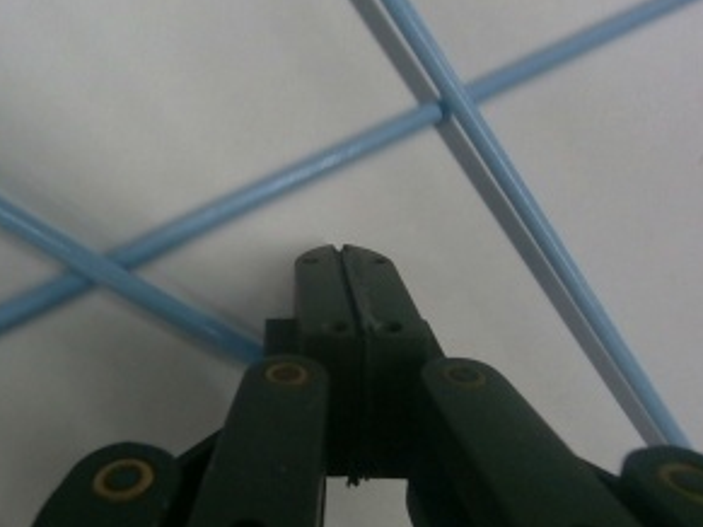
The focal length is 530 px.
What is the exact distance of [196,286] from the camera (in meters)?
0.103

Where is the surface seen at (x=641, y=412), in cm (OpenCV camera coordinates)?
(7.0, 3.6, 13.6)

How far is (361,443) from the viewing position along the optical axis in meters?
0.072

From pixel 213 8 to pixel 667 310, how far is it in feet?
0.417

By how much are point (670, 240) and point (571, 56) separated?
0.168ft

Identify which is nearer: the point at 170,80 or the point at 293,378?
the point at 293,378

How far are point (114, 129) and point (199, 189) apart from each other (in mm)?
20

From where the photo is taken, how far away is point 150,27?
0.099 metres

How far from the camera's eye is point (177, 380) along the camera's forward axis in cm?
10.2

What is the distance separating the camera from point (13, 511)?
9.3 cm

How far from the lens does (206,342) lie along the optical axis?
0.103 metres

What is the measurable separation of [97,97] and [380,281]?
65mm

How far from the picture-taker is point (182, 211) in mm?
102

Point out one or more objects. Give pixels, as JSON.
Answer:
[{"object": "blue wire", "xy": [80, 259]}]

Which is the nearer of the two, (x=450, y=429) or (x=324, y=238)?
(x=450, y=429)

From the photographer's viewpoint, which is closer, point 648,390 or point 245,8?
point 245,8

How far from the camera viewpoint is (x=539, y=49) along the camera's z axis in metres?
0.125

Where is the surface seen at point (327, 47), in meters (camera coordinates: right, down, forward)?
(-0.005, -0.045, 0.110)
